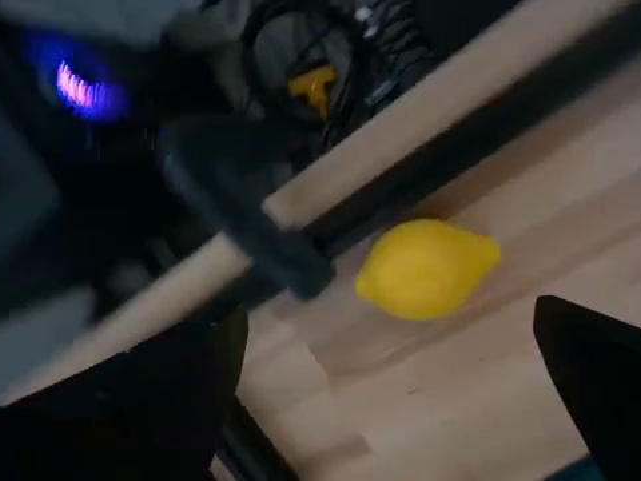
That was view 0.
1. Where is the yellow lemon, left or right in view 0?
right
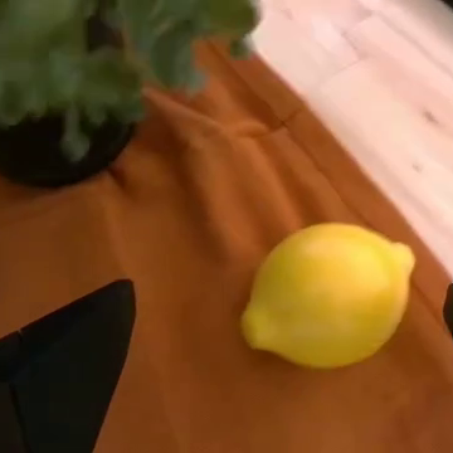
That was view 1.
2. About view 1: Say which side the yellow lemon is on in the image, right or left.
right
